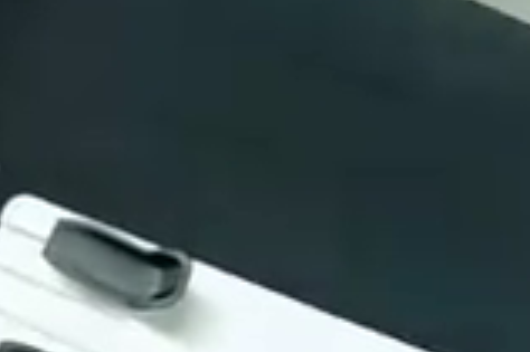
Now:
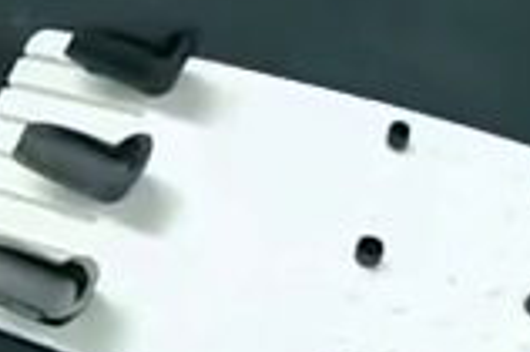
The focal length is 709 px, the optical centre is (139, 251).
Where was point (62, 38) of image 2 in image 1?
[43, 217]
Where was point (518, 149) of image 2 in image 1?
out of view
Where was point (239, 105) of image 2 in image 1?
[237, 327]
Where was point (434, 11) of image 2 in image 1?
[454, 207]
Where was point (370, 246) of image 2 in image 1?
out of view
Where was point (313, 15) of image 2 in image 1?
[322, 203]
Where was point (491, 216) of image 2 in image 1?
out of view
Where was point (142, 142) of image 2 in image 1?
out of view
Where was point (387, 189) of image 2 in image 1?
out of view
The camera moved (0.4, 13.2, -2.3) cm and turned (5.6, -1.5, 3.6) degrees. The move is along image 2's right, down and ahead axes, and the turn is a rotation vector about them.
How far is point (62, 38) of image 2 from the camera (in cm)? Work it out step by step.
Same point in image 1: (43, 217)
Lens distortion: too large to triangulate
Depth by eye ≈ 37.0 cm
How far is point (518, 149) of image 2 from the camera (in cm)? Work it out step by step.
Same point in image 1: out of view, so can't triangulate
Depth by eye ≈ 30.1 cm
